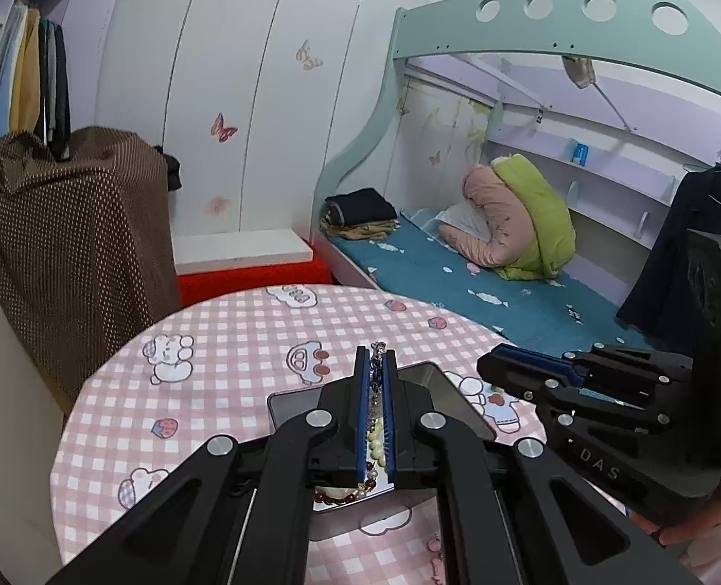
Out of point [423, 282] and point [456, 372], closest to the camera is point [456, 372].
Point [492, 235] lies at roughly 1.38m from the camera.
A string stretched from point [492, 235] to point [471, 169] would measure 0.40m.
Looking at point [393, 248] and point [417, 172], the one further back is point [417, 172].
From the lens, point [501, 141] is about 1.72m away.
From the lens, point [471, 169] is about 1.50m away.
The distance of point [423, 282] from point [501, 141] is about 1.27m.
